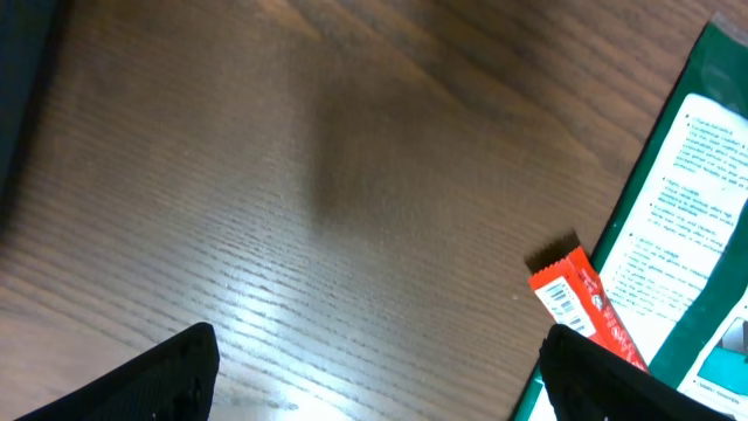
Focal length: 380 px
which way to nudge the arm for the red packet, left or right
Right
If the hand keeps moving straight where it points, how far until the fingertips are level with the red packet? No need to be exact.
~8 cm
